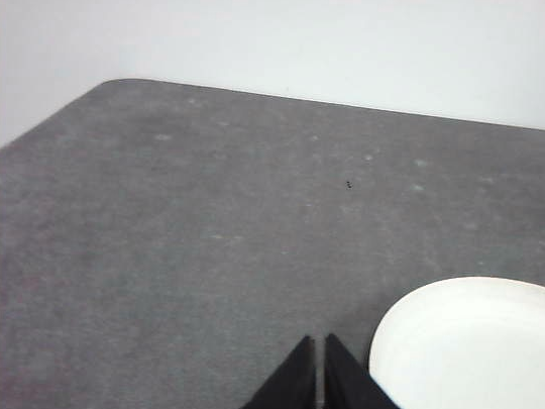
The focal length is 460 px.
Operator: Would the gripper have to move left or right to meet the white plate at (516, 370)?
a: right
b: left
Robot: a
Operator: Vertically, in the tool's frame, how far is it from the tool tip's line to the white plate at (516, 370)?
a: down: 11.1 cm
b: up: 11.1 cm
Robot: a
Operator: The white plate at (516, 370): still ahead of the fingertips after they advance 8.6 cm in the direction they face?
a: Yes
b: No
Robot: a
